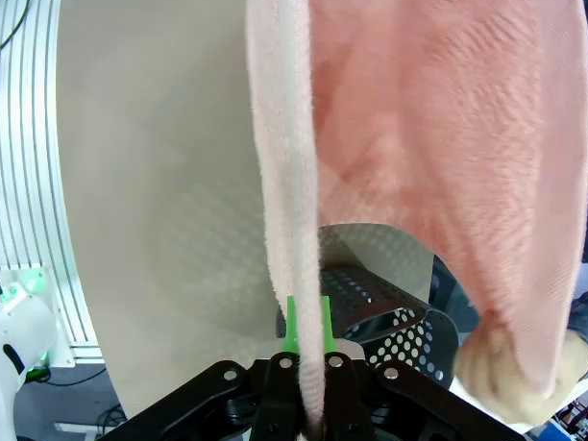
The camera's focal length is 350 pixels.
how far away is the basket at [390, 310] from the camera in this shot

0.347 metres

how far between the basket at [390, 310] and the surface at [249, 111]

0.316 metres

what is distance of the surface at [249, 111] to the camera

0.463 metres

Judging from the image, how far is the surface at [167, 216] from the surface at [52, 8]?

0.488 metres

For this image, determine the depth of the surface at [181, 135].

0.452 metres

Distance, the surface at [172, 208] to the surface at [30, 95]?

0.392 metres

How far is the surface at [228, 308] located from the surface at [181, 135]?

0.271 metres

